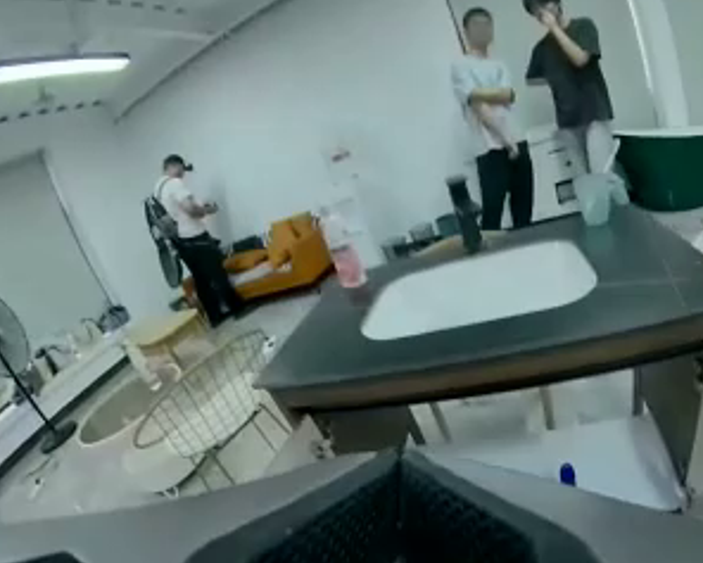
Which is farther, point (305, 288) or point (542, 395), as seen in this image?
point (305, 288)

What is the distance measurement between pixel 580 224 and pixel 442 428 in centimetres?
72.6

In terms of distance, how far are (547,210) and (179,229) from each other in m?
3.157

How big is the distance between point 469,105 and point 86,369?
4182 millimetres

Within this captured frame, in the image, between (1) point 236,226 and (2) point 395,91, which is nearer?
(2) point 395,91

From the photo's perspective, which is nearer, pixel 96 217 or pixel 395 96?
pixel 395 96

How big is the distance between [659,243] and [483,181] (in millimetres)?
1713

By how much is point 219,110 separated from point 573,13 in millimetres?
3438

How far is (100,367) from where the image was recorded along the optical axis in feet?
11.257

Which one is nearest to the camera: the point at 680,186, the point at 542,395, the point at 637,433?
the point at 637,433

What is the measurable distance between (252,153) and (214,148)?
1.628 ft

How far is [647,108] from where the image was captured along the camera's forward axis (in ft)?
7.160

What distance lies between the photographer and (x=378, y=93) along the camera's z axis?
2945mm

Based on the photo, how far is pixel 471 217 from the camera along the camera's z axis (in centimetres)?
76.9

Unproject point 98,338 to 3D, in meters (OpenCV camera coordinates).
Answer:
(-2.777, 0.613, 3.573)

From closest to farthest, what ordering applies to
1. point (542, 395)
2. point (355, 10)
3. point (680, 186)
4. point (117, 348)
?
1. point (542, 395)
2. point (680, 186)
3. point (355, 10)
4. point (117, 348)

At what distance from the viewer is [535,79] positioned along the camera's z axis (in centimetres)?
190.1

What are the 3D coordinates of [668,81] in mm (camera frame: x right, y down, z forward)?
(2407, -1586, 1908)

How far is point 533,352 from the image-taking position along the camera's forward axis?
0.434 metres

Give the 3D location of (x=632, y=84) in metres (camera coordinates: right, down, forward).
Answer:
(2.251, -1.647, 2.159)

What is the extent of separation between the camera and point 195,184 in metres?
3.983

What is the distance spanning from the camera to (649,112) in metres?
2.189

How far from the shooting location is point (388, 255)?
10.893 ft
